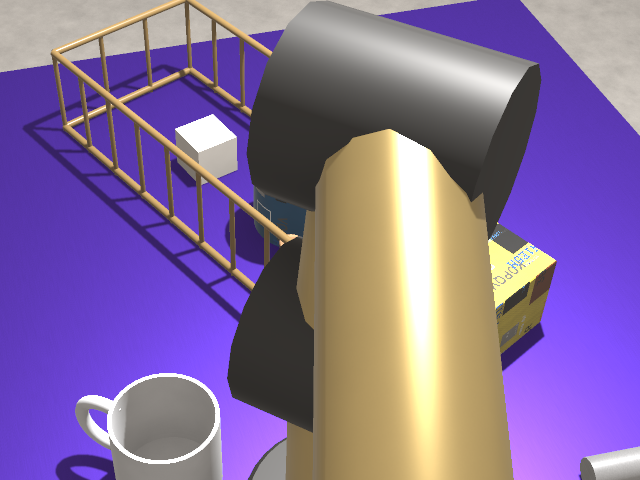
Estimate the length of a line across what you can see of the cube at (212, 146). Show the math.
Physical span: about 6.4 cm
Edges: (187, 124), (236, 167)
Span in the image = sqrt((236 - 187)^2 + (167 - 124)^2) = 65 px
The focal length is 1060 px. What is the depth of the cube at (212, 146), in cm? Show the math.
Distance from the camera = focal length * physical span / span in the image = 1060 * 6.4 / 65 = 104.4 cm
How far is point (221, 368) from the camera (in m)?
0.876
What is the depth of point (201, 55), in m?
1.205
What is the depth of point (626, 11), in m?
2.776
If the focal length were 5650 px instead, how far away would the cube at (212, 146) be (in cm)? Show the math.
Distance from the camera = focal length * physical span / span in the image = 5650 * 6.4 / 65 = 556.3 cm
